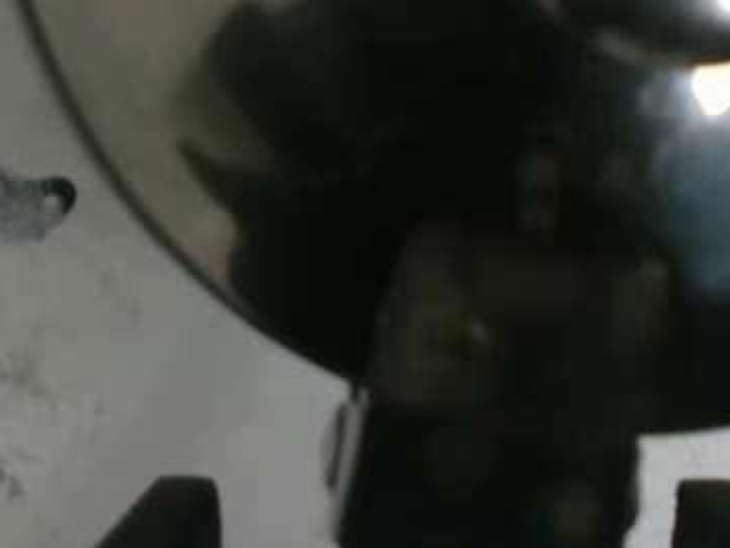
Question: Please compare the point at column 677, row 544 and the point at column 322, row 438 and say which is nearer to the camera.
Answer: point at column 677, row 544

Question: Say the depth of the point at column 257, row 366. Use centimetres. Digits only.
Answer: 17.5

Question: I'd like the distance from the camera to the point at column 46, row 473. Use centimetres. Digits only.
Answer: 18.2

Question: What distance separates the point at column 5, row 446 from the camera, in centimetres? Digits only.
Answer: 18.2

